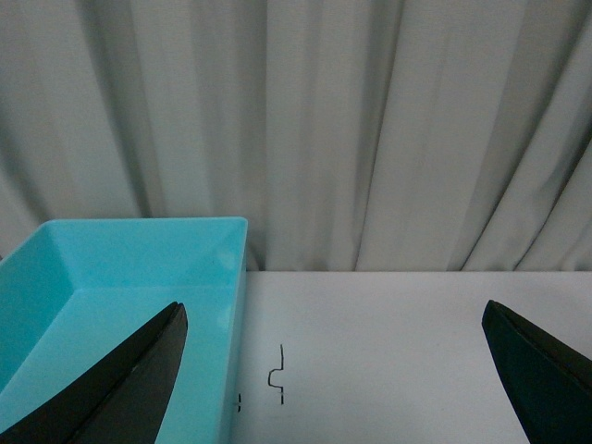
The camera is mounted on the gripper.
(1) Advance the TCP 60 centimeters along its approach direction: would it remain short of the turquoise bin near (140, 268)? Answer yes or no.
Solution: no
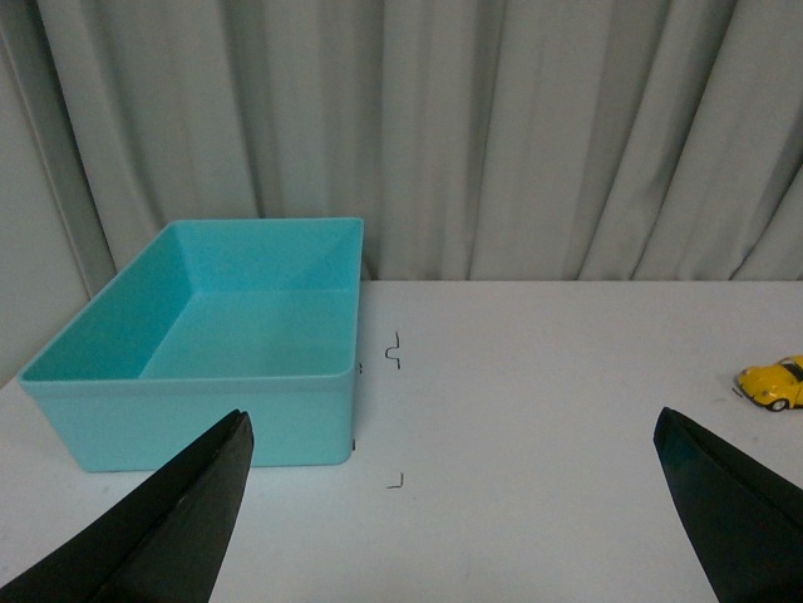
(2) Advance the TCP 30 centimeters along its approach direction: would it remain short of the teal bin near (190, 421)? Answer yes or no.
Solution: no
